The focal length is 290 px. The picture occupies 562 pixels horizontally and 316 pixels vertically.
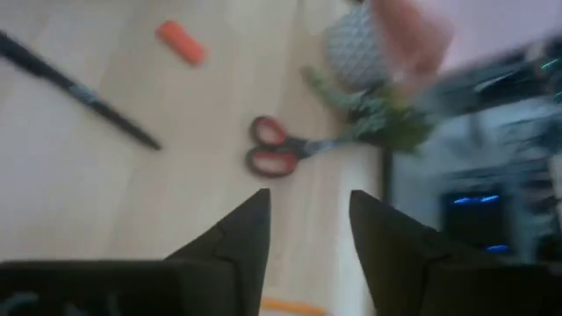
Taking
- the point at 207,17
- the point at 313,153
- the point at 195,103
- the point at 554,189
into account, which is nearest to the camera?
the point at 195,103

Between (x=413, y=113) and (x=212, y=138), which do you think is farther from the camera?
(x=413, y=113)

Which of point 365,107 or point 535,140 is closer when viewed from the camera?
point 365,107

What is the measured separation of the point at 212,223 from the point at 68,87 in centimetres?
17.0

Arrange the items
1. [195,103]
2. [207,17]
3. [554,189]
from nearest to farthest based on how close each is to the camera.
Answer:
[195,103] → [207,17] → [554,189]

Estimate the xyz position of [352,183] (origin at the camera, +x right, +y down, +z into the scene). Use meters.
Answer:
(0.117, 0.042, 0.456)

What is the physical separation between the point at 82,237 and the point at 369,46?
405mm

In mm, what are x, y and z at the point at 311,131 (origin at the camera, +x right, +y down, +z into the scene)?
(46, -38, 410)

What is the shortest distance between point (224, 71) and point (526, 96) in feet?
11.82

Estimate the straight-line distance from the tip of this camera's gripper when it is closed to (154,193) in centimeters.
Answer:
19.3

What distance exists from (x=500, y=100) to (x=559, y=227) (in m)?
1.32

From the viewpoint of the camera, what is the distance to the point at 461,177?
2.87 meters

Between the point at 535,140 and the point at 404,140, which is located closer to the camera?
the point at 404,140

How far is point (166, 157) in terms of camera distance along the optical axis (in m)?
0.27

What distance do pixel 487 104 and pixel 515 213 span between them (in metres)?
1.17

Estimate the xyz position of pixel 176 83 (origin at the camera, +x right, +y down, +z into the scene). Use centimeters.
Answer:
(-10.4, -7.5, 28.8)

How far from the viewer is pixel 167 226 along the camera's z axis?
0.852ft

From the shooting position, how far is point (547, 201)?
252.3cm

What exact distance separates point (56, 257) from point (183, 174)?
114 millimetres

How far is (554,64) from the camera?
8.752ft

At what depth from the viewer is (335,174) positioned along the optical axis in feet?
1.41

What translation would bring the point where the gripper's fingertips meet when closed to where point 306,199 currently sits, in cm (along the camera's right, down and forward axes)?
(2.6, 3.8, 27.3)

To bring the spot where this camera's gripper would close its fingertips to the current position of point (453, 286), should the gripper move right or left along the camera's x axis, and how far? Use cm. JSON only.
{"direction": "right", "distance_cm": 2.1}

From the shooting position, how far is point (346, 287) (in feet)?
1.34

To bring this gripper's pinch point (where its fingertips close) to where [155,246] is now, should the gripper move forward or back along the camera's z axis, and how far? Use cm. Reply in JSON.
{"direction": "forward", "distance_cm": 14.2}

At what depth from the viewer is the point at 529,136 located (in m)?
2.70

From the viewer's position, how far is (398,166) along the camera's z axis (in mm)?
519
